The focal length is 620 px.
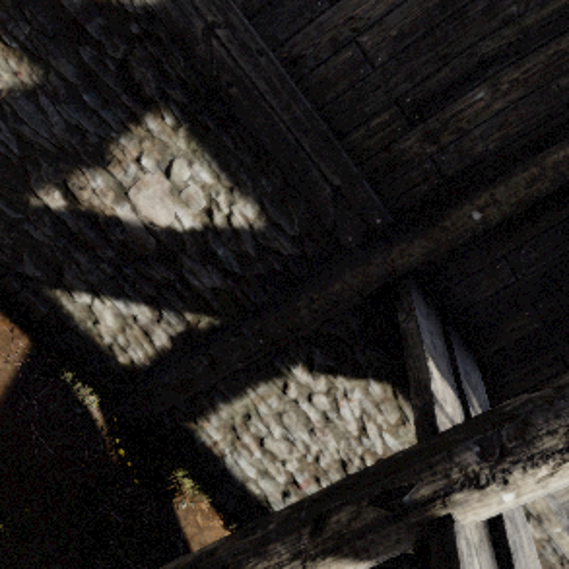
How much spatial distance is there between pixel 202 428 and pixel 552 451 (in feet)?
11.0

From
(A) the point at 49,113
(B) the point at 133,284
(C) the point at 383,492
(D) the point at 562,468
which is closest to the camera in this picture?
(D) the point at 562,468

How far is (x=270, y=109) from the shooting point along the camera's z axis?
4.10 meters

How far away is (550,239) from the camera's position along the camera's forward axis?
4.67 meters

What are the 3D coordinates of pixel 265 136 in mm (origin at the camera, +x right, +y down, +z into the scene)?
(-137, -982, 4183)

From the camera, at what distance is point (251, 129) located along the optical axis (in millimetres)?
4148

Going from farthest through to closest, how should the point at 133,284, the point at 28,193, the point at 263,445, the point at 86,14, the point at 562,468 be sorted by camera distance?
the point at 263,445
the point at 133,284
the point at 28,193
the point at 86,14
the point at 562,468

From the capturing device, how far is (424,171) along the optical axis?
445cm

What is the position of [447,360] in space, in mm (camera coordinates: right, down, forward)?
(1112, 525, 4312)

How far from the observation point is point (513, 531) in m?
3.20

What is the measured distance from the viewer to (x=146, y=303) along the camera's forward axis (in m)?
4.84

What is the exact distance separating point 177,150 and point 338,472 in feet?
10.7

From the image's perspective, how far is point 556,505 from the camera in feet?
19.4

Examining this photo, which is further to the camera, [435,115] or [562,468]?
[435,115]

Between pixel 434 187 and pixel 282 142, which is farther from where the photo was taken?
pixel 434 187

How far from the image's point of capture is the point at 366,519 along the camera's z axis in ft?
9.43

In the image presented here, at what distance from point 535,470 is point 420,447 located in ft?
1.67

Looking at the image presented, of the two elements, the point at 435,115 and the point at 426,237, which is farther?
the point at 426,237

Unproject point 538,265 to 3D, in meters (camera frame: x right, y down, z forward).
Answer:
(1.89, -0.14, 4.75)

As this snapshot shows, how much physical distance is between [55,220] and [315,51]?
2178 mm

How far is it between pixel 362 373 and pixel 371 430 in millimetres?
622

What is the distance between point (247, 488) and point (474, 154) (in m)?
3.54

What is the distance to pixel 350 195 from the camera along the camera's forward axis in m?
4.44
